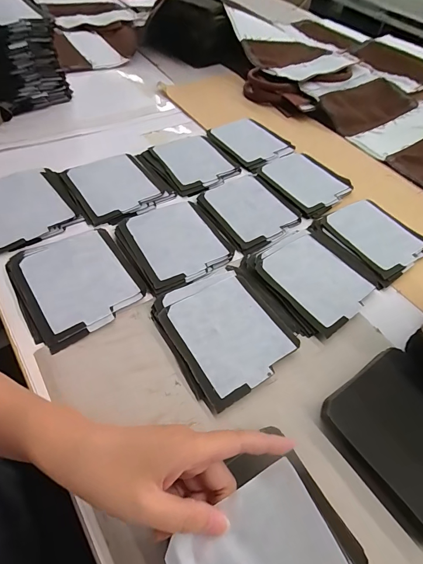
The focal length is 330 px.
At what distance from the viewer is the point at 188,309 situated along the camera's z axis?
40.2 centimetres

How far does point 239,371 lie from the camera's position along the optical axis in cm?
36.2

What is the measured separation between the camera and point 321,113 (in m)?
0.728

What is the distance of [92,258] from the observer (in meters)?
0.439

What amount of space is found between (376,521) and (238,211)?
405mm

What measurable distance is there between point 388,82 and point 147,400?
0.918 m

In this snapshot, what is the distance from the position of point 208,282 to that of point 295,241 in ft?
0.515

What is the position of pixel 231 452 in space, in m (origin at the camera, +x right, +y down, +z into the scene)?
(0.014, 0.120, 0.232)

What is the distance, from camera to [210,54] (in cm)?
85.3

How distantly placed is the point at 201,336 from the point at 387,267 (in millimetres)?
292

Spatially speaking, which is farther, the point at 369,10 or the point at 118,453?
the point at 369,10

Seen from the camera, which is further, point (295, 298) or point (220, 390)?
point (295, 298)

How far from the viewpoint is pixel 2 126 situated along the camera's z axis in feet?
1.937

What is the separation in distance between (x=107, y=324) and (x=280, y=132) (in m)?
0.540

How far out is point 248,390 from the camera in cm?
35.1

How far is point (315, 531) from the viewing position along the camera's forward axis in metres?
0.218

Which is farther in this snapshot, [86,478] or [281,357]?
[281,357]

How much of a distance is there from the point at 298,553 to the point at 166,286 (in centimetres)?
29.1

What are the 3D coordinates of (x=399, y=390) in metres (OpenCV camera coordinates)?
(0.203, 0.117, 0.355)

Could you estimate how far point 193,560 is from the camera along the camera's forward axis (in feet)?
0.707

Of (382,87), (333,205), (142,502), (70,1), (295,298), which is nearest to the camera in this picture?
(142,502)

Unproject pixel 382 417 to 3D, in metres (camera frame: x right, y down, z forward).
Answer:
(0.174, 0.138, 0.336)

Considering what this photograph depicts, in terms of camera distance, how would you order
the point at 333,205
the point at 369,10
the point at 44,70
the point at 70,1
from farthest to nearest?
1. the point at 369,10
2. the point at 70,1
3. the point at 44,70
4. the point at 333,205
